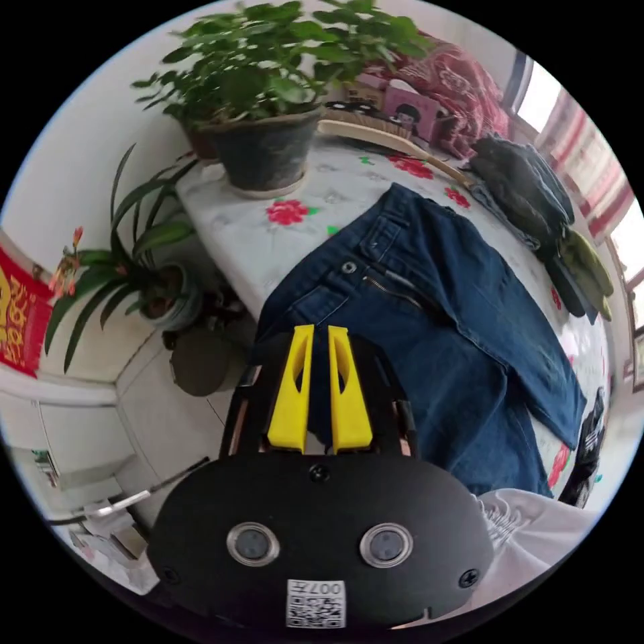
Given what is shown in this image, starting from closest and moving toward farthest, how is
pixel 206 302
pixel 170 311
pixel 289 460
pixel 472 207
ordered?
pixel 289 460 < pixel 472 207 < pixel 170 311 < pixel 206 302

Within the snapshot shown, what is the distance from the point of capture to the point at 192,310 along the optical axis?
0.654 metres

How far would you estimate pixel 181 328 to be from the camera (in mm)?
655

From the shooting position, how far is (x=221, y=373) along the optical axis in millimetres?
698

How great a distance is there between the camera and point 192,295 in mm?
631

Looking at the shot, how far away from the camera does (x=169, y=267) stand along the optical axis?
24.15 inches

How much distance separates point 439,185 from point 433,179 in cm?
2.8

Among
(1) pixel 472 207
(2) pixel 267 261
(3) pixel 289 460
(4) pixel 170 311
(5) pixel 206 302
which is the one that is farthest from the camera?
(5) pixel 206 302

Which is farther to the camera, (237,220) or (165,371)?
(165,371)

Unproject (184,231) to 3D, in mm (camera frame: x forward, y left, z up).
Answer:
(325, 320, 216)

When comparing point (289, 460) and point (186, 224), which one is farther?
point (186, 224)

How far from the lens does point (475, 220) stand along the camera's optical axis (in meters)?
0.356

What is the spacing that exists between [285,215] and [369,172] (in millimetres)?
265

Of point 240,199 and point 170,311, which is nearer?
point 240,199

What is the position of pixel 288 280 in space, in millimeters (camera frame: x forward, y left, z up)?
(268, 53, 69)

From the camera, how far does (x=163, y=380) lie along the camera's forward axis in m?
0.958

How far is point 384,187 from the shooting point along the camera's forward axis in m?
0.354

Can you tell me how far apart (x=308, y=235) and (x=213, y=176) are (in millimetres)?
335

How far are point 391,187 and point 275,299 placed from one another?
0.348 metres

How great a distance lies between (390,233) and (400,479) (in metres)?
0.336

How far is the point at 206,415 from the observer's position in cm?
93.3

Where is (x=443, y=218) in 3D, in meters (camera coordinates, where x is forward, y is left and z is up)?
(0.292, -0.235, 0.214)

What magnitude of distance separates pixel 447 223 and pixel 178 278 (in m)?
0.882
